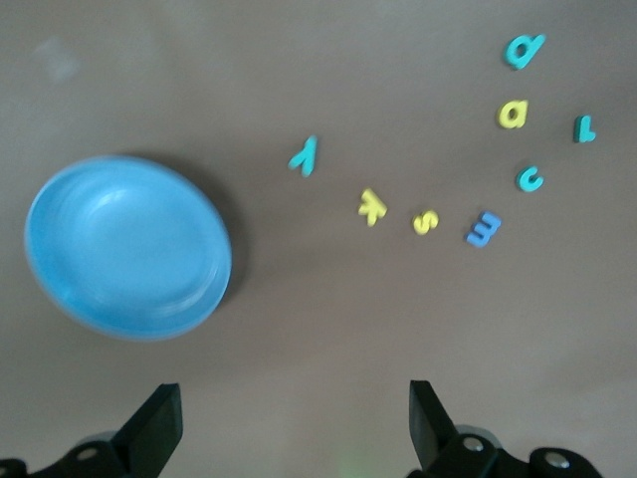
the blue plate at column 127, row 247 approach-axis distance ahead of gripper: 9.5 inches
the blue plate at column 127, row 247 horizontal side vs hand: left
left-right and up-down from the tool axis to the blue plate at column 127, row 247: left by 7.6 inches, then up by 1.5 inches
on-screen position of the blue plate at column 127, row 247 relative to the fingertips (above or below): above
